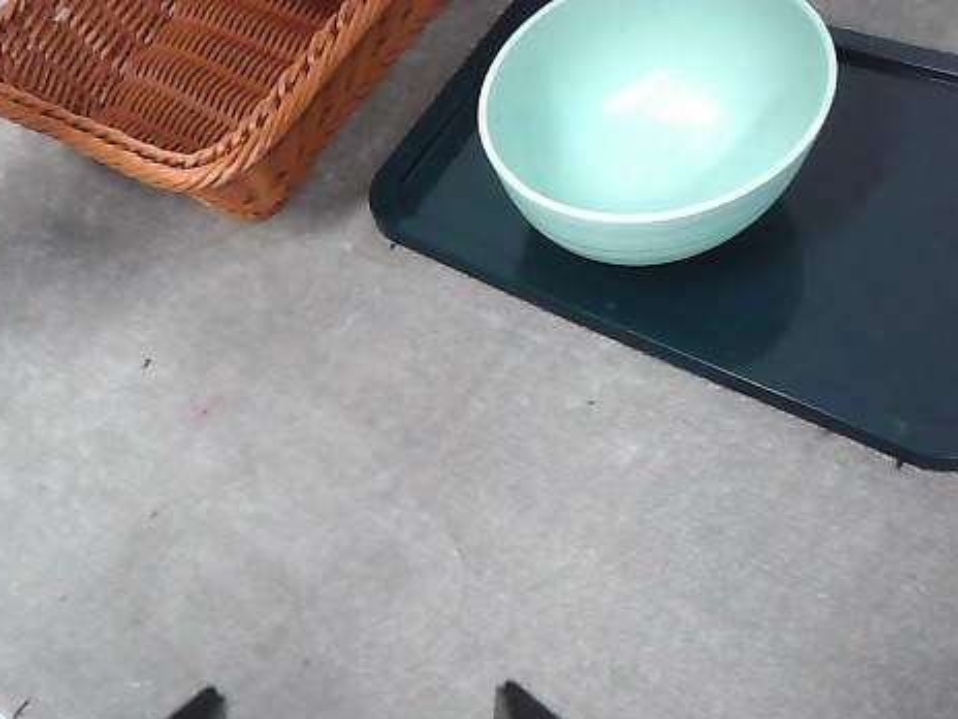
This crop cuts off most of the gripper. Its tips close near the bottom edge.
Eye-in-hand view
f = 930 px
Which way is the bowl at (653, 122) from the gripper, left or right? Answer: right
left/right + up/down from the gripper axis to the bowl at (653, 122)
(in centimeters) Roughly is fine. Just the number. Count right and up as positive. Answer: (12, 7)
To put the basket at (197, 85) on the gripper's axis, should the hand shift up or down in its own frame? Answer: up
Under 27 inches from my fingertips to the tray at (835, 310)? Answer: yes
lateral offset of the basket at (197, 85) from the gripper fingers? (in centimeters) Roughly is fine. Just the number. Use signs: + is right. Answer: -8
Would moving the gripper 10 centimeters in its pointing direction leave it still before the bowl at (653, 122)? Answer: yes
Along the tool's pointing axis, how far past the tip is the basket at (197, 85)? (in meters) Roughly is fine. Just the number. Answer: 0.42
